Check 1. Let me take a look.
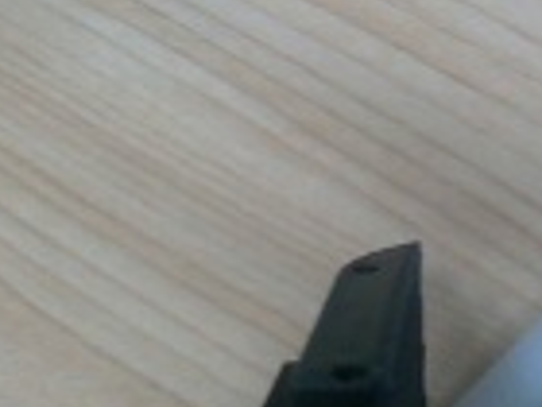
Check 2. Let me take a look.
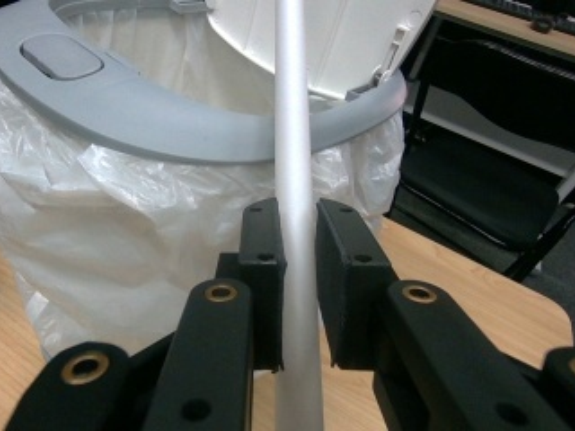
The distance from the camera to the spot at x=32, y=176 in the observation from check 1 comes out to 14.1 cm.
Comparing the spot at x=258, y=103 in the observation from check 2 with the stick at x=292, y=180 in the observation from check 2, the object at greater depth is the spot at x=258, y=103 in the observation from check 2.
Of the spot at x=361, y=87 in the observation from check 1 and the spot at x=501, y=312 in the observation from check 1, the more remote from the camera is the spot at x=361, y=87 in the observation from check 1.
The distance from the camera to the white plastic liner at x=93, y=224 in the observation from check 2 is 15.0 cm.
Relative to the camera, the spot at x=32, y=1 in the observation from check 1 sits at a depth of 16.0 cm.
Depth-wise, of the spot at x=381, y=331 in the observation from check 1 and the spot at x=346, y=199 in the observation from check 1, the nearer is the spot at x=381, y=331 in the observation from check 1.
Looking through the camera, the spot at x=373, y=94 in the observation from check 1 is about 13.6 cm away.
